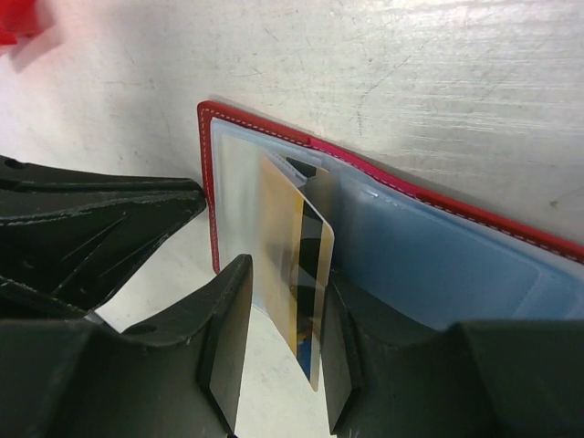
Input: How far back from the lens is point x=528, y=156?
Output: About 8.9cm
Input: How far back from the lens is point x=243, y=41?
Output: About 13.1cm
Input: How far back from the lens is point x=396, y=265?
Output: About 12.4cm
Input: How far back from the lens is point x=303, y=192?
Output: About 13.1cm
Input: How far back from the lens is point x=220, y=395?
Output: About 8.2cm
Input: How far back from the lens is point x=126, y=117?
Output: About 21.1cm
